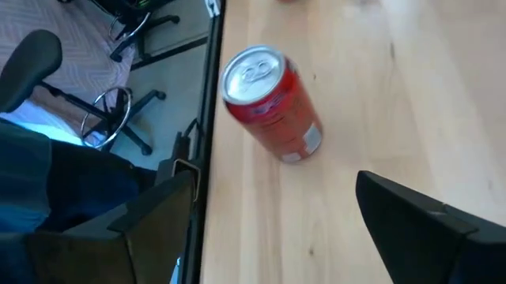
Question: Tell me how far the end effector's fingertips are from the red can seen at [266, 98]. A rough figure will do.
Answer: Estimated at 9 cm.

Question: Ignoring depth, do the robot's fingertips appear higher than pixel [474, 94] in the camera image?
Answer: No.

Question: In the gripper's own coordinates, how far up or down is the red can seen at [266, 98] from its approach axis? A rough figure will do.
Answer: It's 2 cm up in the gripper's frame.

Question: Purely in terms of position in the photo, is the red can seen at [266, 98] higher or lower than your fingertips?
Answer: In the photo, the red can seen at [266, 98] appears higher than the fingertips.

